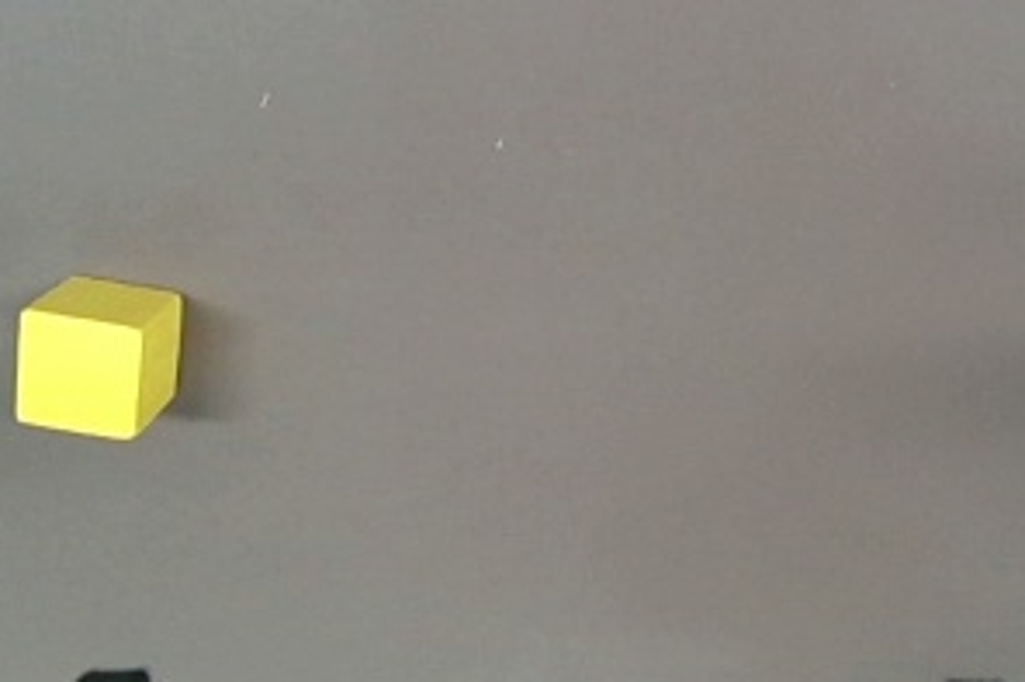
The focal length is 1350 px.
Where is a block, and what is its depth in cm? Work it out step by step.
Pixel: (98, 341)
Opposite edges: (19, 346), (177, 369)
Apparent size = sqrt((177 - 19)**2 + (369 - 346)**2) = 160 px
True size ~ 6.2 cm
Depth = focal length * true size / apparent size = 1350 * 6.2 / 160 = 52.3 cm
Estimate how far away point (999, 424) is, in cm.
59.2
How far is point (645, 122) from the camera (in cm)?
55.9
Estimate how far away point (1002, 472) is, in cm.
59.8
